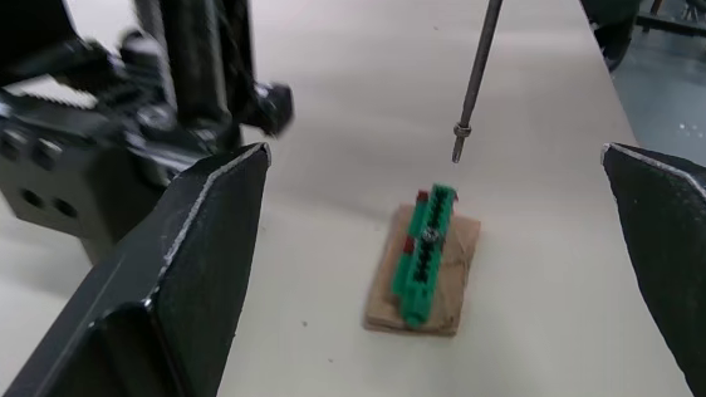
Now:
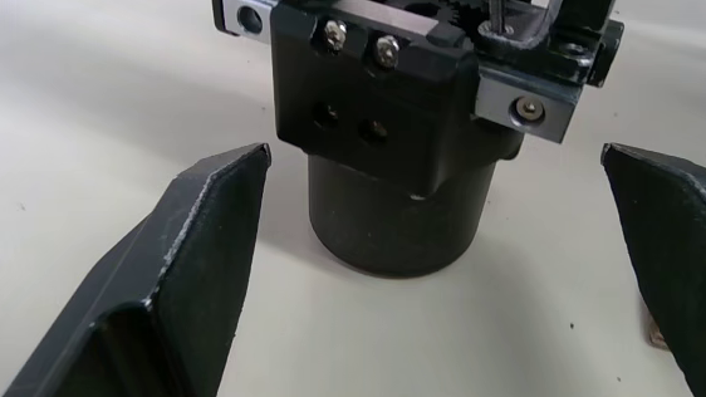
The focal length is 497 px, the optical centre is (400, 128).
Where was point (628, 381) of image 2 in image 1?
[337, 363]
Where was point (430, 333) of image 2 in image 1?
hidden
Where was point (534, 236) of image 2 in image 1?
[293, 255]
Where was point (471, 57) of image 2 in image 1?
[116, 145]
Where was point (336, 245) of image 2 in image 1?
hidden
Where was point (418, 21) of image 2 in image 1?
[90, 119]
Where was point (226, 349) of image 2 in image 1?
on the gripper
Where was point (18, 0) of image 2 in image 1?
out of view
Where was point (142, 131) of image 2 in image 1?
out of view
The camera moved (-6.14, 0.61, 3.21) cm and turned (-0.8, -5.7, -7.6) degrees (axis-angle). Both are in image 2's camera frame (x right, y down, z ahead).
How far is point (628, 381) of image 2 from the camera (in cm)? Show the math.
Match in image 1: (337, 363)
Lens distortion: small
With the camera's turn undone = (337, 363) rotated by (0.8, 5.7, 7.6) degrees = (357, 345)
Shift in x = 357 - 628 = -271 px
Pixels from centre = 357 - 400 = -43 px
Depth = (focal length * move right - pixels from centre * move ahead) / shift = (497 * (-6.14) - (-43) * 3.21) / (-271) = (-3051.58 - (-138.03)) / (-271) = -2913.55 / (-271) = 10.8 cm
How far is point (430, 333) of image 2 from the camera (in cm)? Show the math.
Match in image 1: hidden, so can't triangulate
Depth ≈ 11.1 cm
